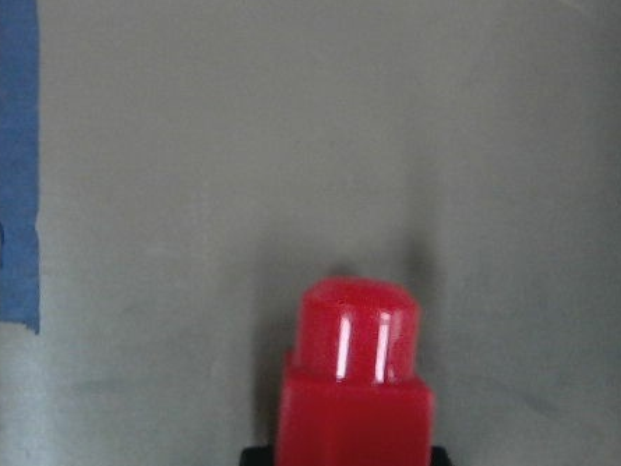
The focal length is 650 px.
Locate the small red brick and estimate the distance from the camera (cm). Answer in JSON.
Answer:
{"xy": [355, 448], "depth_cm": 13.3}

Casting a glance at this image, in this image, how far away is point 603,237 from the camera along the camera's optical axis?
0.17 metres

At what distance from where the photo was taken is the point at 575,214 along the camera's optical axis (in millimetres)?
167

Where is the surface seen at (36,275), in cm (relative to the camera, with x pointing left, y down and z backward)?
(6.6, 1.0, -15.6)

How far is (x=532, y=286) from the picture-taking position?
0.547 feet

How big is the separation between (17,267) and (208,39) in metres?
0.07

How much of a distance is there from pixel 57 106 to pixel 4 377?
67 millimetres

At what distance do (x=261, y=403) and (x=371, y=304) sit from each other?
45 millimetres

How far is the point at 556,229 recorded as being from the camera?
16.7cm

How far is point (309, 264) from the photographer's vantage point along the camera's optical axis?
0.530 ft

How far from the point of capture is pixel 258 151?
0.16 metres

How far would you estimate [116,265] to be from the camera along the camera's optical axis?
15.8cm

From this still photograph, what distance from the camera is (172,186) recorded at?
0.519ft

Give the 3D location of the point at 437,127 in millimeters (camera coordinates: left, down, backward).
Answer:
(-32, -26, -163)

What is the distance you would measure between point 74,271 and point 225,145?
4.8cm
